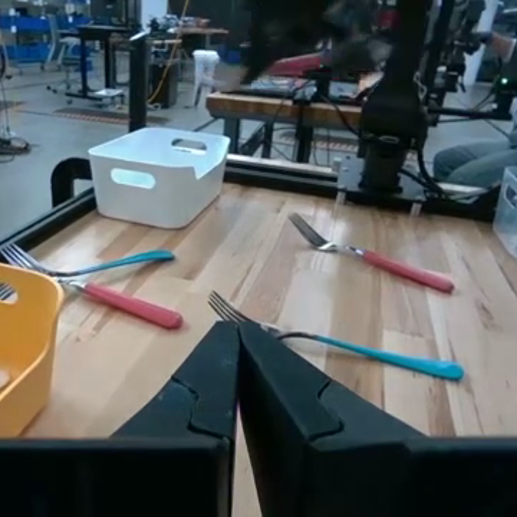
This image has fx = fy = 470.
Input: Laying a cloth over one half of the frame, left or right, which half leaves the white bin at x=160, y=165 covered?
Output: left
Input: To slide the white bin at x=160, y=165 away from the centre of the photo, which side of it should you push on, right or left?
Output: right
